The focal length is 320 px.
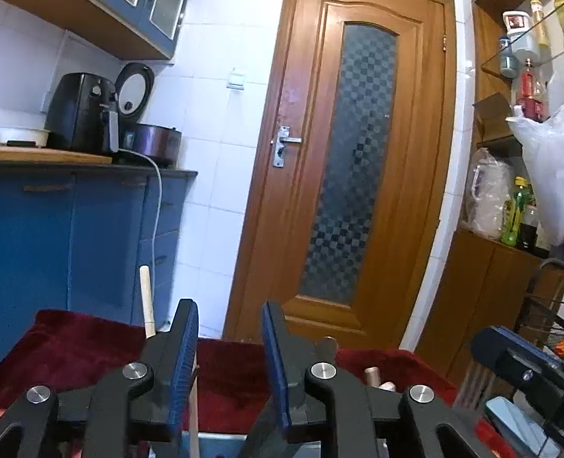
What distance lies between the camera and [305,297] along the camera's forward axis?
1.460 m

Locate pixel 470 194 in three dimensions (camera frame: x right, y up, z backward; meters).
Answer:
(0.774, 0.135, -1.155)

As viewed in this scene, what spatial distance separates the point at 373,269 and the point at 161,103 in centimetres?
126.3

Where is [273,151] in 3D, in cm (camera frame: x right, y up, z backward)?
(-3.3, 33.4, -137.1)

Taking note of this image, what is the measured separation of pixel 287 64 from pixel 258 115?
0.271 metres

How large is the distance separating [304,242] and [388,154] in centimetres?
53.7

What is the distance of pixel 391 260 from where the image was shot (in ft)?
4.619

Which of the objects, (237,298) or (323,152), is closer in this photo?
(323,152)

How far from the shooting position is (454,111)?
129.0 centimetres

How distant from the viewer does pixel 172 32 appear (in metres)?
1.266

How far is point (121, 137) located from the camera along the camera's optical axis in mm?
1146

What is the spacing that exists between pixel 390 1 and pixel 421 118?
24.01 inches

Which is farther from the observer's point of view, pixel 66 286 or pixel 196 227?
pixel 196 227

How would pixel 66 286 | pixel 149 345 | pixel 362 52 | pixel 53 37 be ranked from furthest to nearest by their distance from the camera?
pixel 362 52 → pixel 53 37 → pixel 66 286 → pixel 149 345

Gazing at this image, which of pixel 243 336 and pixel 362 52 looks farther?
pixel 243 336

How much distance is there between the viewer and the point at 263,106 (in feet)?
4.487

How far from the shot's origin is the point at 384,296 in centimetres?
142.9

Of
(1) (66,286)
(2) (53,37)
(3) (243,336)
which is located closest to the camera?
(1) (66,286)

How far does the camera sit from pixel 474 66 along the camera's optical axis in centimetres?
117.0

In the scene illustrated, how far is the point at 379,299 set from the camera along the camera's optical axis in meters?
1.433

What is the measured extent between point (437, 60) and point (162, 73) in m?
1.338

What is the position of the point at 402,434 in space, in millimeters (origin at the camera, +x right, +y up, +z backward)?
(32, -51, -65)

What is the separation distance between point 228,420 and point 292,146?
1.215 metres
